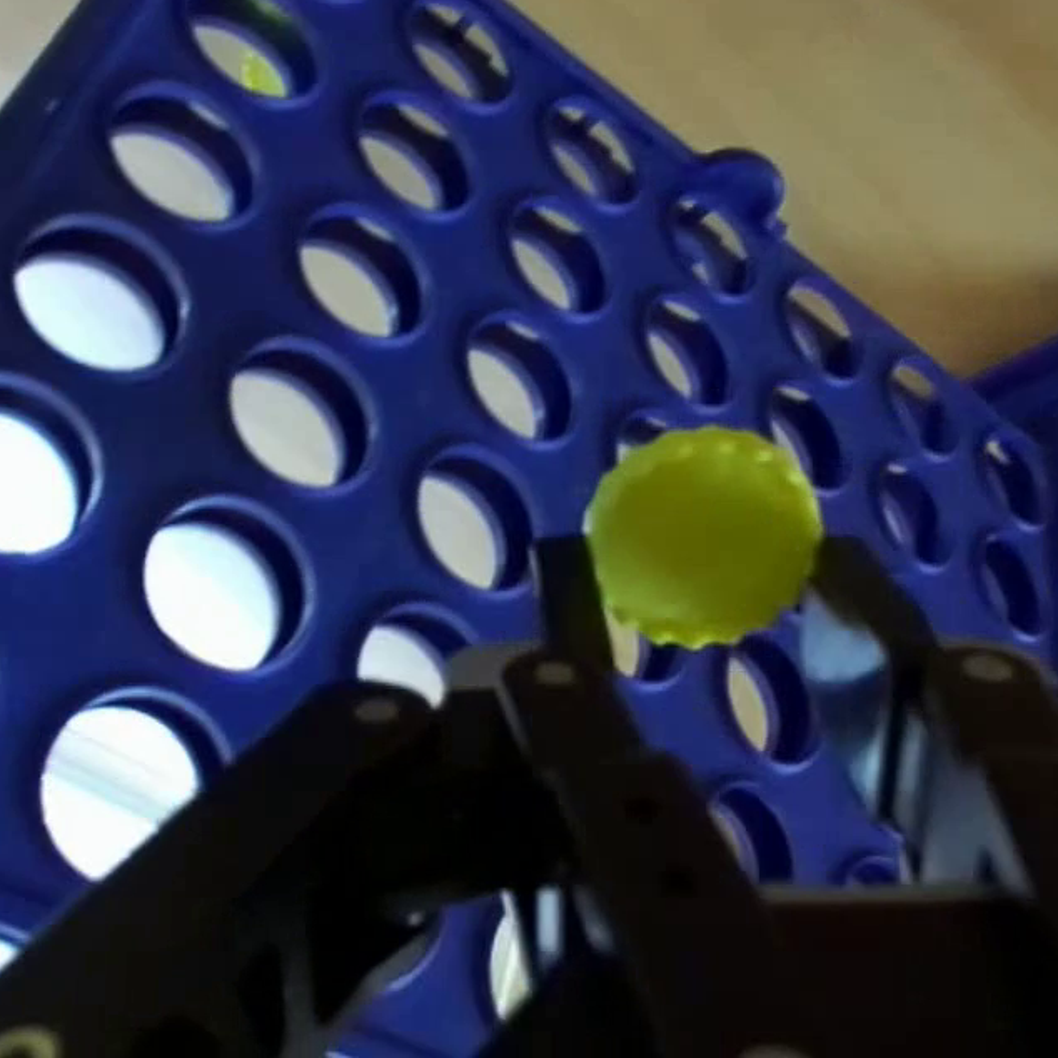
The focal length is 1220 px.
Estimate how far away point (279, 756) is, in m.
0.11
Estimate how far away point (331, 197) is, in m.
0.20
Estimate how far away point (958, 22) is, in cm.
28.5
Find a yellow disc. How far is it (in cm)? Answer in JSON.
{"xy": [705, 509], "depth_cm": 16.2}
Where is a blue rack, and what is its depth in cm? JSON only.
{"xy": [408, 62], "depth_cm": 21.5}
